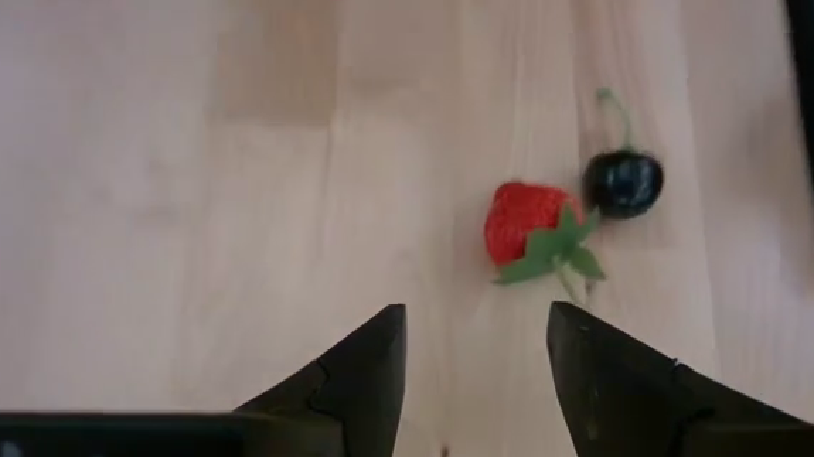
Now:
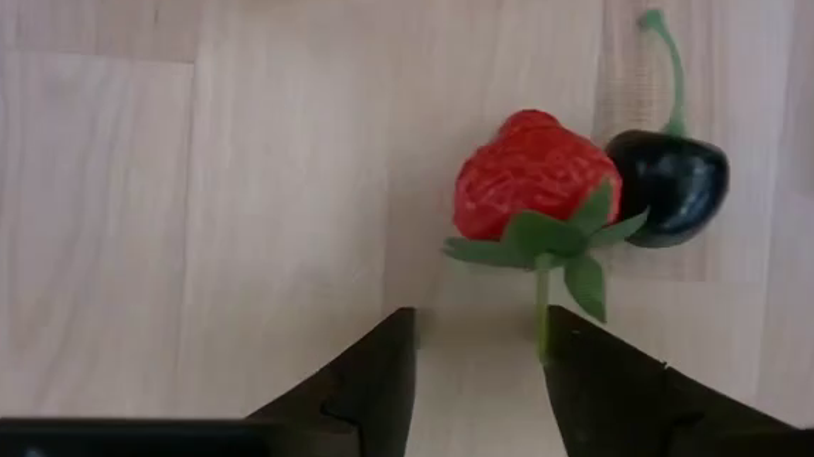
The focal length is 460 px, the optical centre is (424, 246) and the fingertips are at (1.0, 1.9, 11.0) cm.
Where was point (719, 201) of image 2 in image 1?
[660, 187]
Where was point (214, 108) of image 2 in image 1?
[342, 163]
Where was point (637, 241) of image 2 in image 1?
[612, 216]
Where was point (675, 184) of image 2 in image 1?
[632, 180]
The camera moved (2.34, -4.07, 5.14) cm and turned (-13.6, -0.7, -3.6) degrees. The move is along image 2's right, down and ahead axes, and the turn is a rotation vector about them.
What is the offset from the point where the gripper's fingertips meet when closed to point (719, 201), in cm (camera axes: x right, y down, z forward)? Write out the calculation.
Match in image 1: (660, 187)
Lens distortion: small
Corrected for the turn = (660, 187) rotated by (13.6, 0.7, 3.6) degrees = (688, 86)
Shift in y = 86 - 201 = -115 px
Pixels from centre = 86 - 246 = -160 px
Depth = (focal length * move down - pixels from centre * move ahead) / shift = (460 * (-4.07) - (-160) * 5.14) / (-115) = (-1872.2 - (-822.4)) / (-115) = -1049.8 / (-115) = 9.1 cm
Right of the camera = (x - centre x) * depth / focal length = (719 - 424) * 9.1 / 460 = 5.8 cm
Down from the camera = (y - centre y) * depth / focal length = (201 - 246) * 9.1 / 460 = -0.9 cm
From the fingertips = (right, down, depth) - fingertips = (5.8, -0.9, 9.1) - (1.0, 1.9, 11.0) = (4.8, -2.8, -1.9) cm
Would the fingertips close on that exact spot? no
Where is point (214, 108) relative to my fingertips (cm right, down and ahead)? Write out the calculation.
Match in image 1: (342, 163)
Lens distortion: small
Corrected for the turn = (342, 163) rotated by (13.6, 0.7, 3.6) degrees = (351, 38)
Shift in x = 351 - 214 = 137 px
Pixels from centre = 351 - 424 = -73 px
Depth = (focal length * move right - pixels from centre * move ahead) / shift = (460 * 2.34 - (-73) * 5.14) / 137 = (1076.4 - (-375.22)) / 137 = 1451.62 / 137 = 10.6 cm
Right of the camera = (x - centre x) * depth / focal length = (214 - 424) * 10.6 / 460 = -4.8 cm
Down from the camera = (y - centre y) * depth / focal length = (108 - 246) * 10.6 / 460 = -3.2 cm
From the fingertips = (right, down, depth) - fingertips = (-4.8, -3.2, 10.6) - (1.0, 1.9, 11.0) = (-5.8, -5.1, -0.4) cm
Would the fingertips close on that exact spot? no
